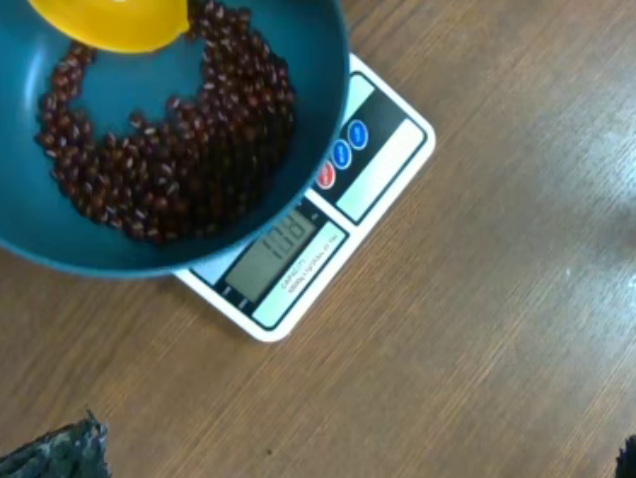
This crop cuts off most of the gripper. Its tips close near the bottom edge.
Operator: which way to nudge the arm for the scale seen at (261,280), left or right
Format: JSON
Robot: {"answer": "left"}
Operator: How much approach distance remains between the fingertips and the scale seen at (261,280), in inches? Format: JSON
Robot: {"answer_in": 7.3}
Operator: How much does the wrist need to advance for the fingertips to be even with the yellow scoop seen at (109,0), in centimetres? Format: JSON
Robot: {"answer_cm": 22.5}
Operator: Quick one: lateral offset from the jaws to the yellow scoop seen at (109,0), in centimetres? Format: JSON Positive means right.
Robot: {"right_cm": -12.7}
